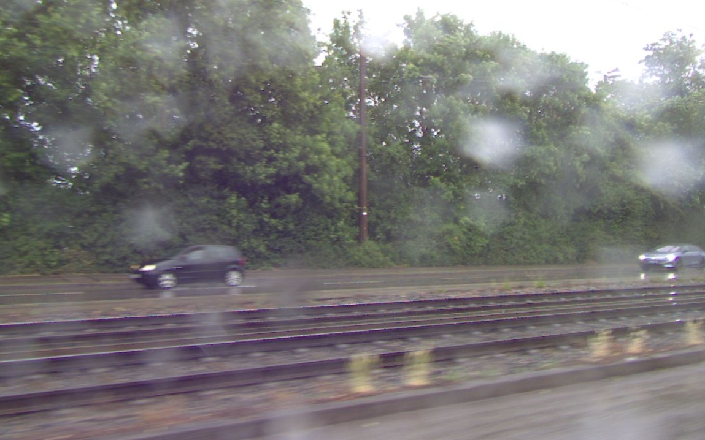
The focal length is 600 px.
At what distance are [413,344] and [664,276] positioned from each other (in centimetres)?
1751

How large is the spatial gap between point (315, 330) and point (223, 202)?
19768mm

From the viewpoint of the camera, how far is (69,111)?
22465mm

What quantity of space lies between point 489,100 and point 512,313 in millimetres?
31364

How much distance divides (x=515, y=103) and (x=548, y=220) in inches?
308

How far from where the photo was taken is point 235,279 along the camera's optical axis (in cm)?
2030

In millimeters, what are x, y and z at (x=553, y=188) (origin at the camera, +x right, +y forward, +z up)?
(13369, 43455, 2050)

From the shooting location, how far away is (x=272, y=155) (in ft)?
97.2

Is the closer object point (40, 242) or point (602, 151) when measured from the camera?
point (40, 242)

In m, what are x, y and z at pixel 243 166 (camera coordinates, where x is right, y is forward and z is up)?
(-5.13, 28.02, 2.44)

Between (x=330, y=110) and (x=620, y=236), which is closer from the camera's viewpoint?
(x=330, y=110)

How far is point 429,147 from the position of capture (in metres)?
38.4

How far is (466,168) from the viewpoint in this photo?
132ft

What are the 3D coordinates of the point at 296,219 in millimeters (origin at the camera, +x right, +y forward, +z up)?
(-2862, 30487, 36)

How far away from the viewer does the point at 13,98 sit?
20906 mm

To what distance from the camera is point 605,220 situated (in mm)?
46743

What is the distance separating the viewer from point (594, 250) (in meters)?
46.6

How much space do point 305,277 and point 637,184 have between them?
29467 mm

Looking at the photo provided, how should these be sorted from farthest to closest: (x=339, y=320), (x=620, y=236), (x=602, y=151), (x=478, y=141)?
(x=620, y=236)
(x=602, y=151)
(x=478, y=141)
(x=339, y=320)

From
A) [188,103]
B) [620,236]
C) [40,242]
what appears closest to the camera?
[40,242]

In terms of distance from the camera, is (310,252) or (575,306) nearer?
(575,306)

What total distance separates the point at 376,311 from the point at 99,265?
16841 mm

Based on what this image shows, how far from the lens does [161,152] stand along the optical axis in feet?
80.6
